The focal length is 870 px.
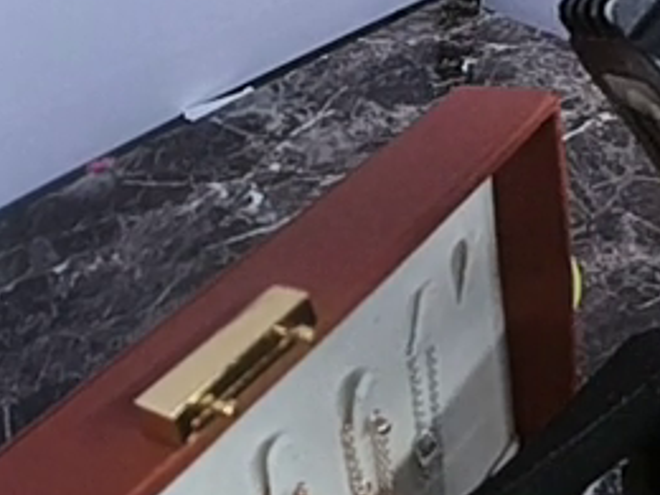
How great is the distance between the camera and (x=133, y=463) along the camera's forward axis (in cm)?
11.7

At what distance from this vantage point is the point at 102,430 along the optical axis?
123 mm

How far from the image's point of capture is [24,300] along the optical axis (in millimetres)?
461

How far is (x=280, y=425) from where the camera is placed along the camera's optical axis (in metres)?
0.166

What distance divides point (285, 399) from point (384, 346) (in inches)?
1.27

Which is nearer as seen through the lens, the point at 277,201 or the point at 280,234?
the point at 280,234

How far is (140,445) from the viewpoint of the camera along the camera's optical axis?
0.393 feet

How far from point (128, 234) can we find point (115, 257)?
22 millimetres

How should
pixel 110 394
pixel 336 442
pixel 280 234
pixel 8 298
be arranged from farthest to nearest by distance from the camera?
pixel 8 298 → pixel 336 442 → pixel 280 234 → pixel 110 394

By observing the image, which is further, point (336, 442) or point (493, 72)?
point (493, 72)

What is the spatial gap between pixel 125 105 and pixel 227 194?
0.120 meters

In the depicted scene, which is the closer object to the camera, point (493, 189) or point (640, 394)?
point (640, 394)

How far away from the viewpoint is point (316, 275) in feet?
0.487

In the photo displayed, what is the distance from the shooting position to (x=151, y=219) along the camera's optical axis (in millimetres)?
522

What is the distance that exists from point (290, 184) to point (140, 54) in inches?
5.83

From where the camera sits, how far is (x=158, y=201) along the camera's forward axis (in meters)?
0.537

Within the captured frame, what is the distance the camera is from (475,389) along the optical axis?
0.740 feet

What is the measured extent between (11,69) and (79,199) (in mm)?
94

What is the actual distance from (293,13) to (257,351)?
2.005 feet

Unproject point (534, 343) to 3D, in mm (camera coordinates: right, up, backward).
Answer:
(56, -26, -234)

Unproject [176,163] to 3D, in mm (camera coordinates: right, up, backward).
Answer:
(-102, 56, -570)

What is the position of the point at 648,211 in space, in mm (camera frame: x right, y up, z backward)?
(210, 23, -548)

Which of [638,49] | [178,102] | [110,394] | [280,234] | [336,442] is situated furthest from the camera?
[178,102]
